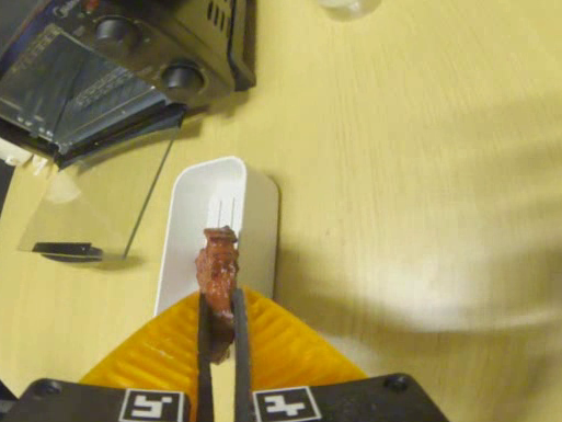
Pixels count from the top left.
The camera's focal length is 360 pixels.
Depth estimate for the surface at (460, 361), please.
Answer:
Depth: 16.6 centimetres.
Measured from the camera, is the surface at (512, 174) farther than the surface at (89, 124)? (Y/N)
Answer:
N
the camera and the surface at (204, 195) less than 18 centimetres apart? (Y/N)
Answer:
N
